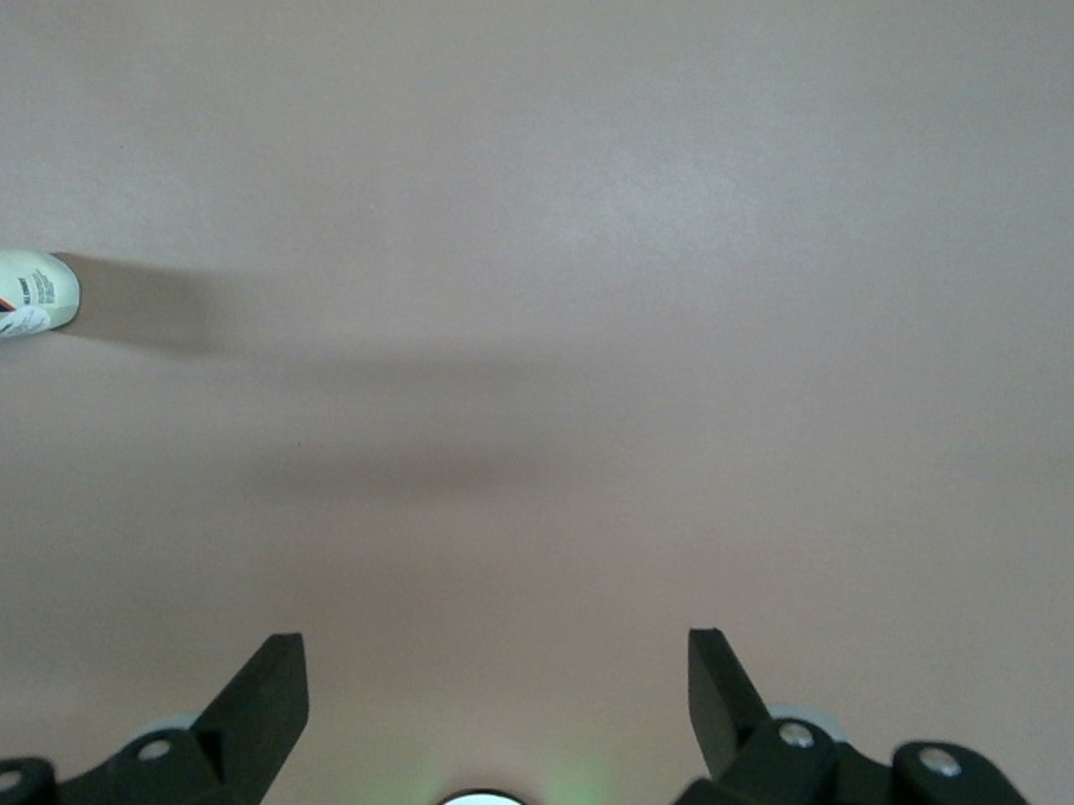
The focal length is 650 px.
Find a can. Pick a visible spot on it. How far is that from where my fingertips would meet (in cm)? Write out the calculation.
Where the fingertips would meet: at (498, 641), depth ≈ 16.4 cm
Can: at (34, 292), depth ≈ 53.7 cm
Ahead = object depth - fingertip depth = 53.7 - 16.4 = 37.3 cm
Right of the fingertips ≈ -41.2 cm
Down from the fingertips ≈ -15.4 cm
Distance = √(ahead² + right² + down²) = √(37.3² + (-41.2)² + (-15.4)²) = 57.7 cm
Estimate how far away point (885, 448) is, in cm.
61.2
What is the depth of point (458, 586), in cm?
65.1
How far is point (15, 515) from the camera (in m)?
0.645
